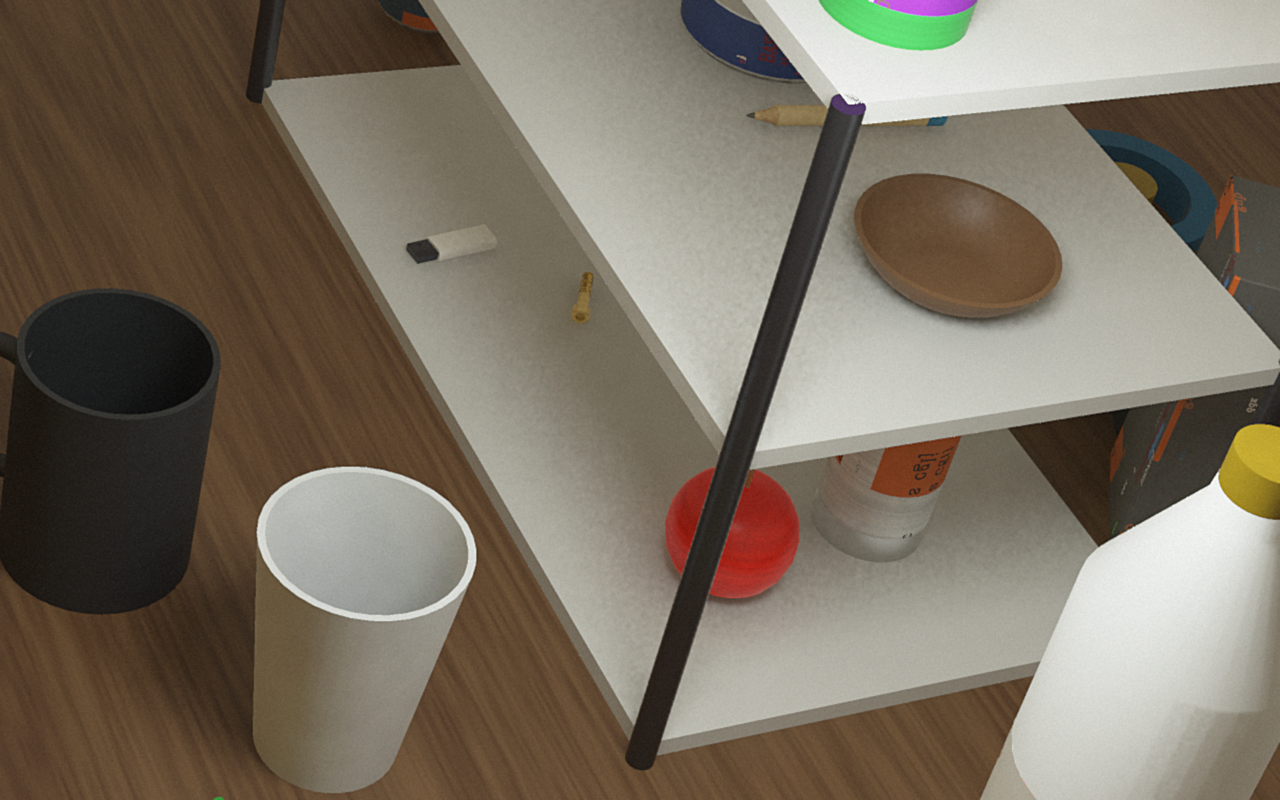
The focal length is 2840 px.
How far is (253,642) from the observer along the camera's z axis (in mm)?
1213

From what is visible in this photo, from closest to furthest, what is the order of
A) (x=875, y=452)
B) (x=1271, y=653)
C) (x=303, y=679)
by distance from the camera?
(x=1271, y=653) → (x=303, y=679) → (x=875, y=452)

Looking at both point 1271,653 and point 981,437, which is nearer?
point 1271,653

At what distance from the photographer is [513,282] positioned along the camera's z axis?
56.12 inches

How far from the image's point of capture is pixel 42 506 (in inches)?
46.16

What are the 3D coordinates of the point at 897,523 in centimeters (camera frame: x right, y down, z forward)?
(11.9, 5.7, 130.9)

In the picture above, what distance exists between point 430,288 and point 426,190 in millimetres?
81

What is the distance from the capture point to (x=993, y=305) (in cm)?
117.2

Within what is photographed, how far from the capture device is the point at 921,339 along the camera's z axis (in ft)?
3.876

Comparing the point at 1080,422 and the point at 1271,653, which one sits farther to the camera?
the point at 1080,422

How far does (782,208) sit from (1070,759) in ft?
1.061

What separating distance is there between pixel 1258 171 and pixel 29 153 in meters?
0.715

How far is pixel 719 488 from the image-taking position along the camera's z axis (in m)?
1.103

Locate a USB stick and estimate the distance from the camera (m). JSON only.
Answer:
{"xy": [452, 244], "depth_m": 1.426}

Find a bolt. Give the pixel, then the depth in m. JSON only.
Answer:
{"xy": [583, 300], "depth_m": 1.414}

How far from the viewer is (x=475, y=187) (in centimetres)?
147.9

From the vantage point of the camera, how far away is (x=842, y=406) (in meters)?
1.136

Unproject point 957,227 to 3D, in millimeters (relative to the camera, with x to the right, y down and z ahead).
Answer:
(138, -75, 1236)

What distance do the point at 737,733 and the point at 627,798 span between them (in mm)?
65
